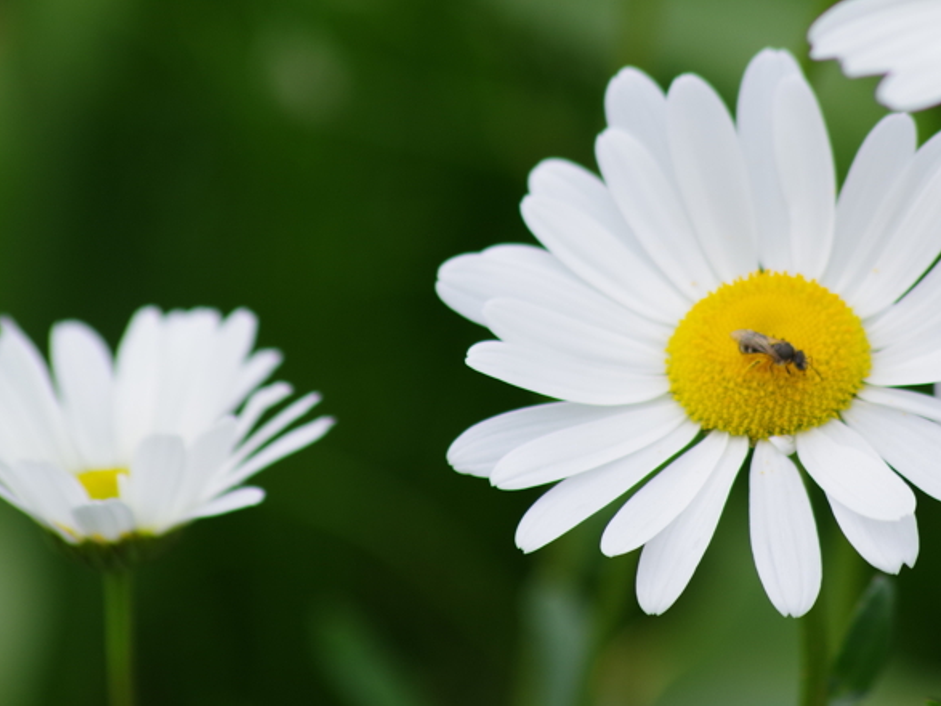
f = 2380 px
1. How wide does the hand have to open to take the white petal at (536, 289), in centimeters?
approx. 0.4 centimeters
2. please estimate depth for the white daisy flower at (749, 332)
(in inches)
approx. 7.2 inches
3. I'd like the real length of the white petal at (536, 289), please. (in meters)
approx. 0.019 meters
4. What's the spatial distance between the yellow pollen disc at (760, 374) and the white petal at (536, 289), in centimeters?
approx. 1.9 centimeters
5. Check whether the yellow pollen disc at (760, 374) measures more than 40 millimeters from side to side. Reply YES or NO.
NO
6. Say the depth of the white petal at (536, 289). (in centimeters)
approx. 18.7 centimeters
